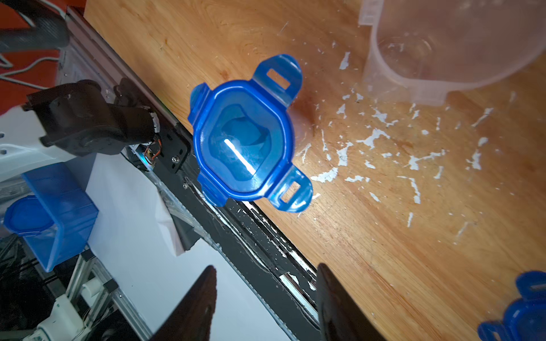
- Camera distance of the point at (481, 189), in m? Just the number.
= 0.209
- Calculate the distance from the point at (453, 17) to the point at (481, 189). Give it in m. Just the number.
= 0.172
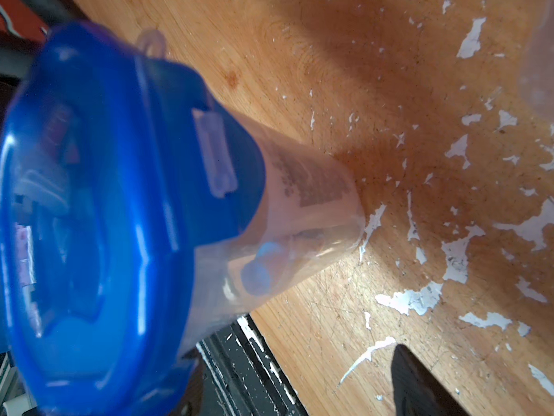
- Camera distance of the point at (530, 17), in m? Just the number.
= 0.120
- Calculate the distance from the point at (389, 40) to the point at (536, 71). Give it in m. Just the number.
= 0.078
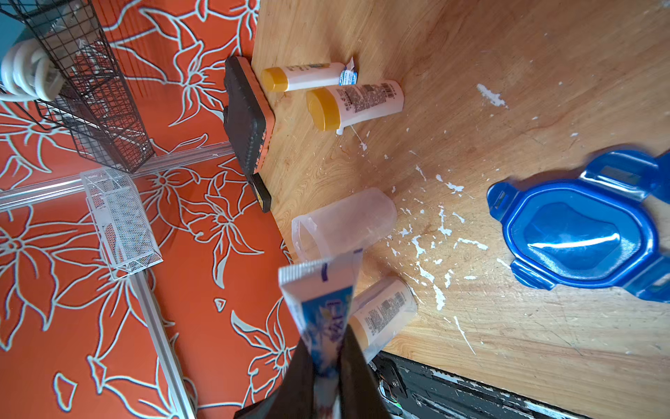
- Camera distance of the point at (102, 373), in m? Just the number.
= 0.598
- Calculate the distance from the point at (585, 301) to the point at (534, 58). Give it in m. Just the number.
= 0.192
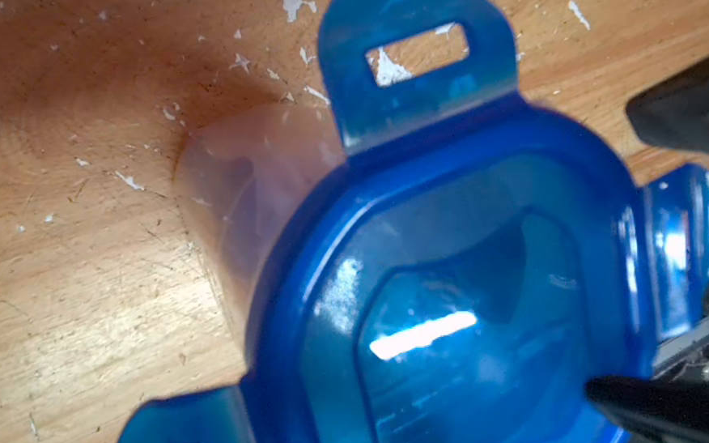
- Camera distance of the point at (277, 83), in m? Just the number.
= 0.221
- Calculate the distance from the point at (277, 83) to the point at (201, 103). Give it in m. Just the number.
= 0.033
